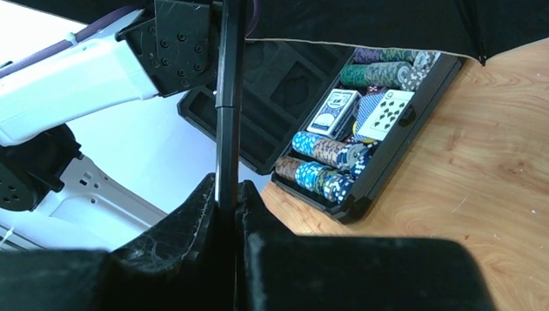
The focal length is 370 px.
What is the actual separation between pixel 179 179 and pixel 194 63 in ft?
1.82

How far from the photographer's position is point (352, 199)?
0.50 metres

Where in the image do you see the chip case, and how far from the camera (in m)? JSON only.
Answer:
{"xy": [401, 147], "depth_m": 0.525}

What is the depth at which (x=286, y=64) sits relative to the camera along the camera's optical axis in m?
0.69

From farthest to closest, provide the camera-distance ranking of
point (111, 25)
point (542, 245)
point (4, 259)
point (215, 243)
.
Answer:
point (542, 245)
point (111, 25)
point (215, 243)
point (4, 259)

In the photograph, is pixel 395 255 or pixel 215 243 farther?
pixel 215 243

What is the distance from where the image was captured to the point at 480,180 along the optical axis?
432mm

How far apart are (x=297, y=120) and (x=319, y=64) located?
115 millimetres

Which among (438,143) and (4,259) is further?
(438,143)

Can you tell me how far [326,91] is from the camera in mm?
697

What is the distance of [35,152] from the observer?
1.178 ft

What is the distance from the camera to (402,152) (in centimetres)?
52.7

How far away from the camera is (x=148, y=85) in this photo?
0.898ft

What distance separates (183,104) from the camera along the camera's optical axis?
65.5 cm

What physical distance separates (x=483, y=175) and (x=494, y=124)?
0.07 metres

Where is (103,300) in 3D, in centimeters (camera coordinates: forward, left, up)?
(3.5, 1.6, -1.4)

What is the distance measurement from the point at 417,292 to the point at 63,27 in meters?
0.75

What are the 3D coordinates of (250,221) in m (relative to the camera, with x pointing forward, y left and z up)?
(0.095, 0.006, -0.017)
